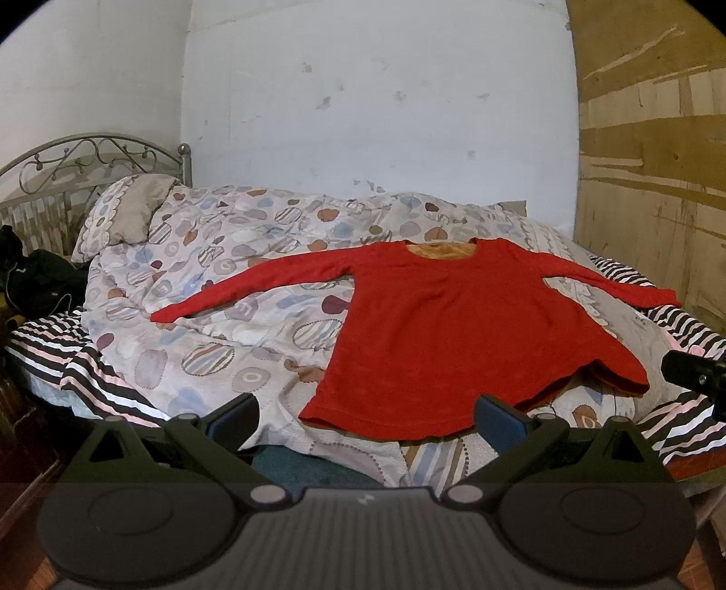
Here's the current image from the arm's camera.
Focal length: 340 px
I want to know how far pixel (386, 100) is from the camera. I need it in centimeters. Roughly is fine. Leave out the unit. 149
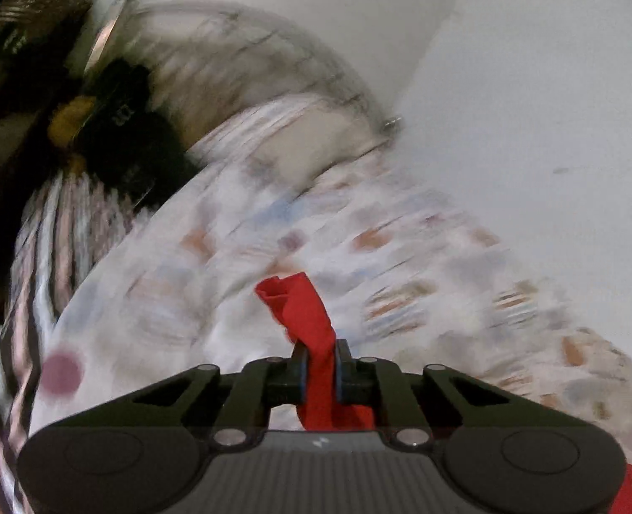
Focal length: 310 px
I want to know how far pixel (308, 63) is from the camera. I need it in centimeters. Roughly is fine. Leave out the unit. 112
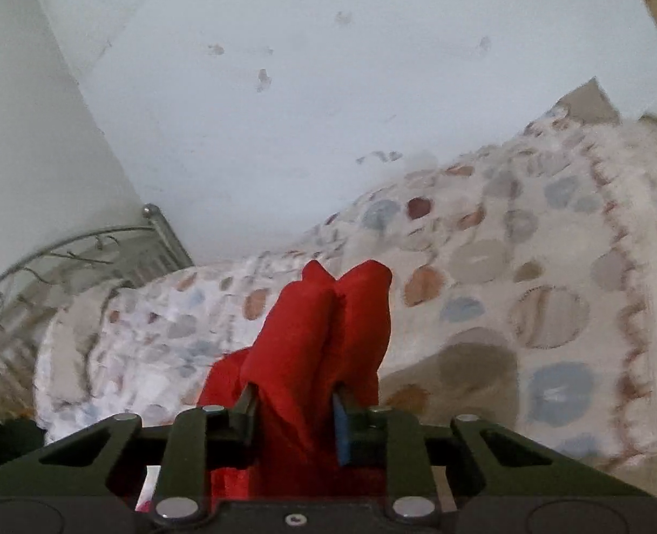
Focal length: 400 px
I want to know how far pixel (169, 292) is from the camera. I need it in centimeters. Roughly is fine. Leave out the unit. 90
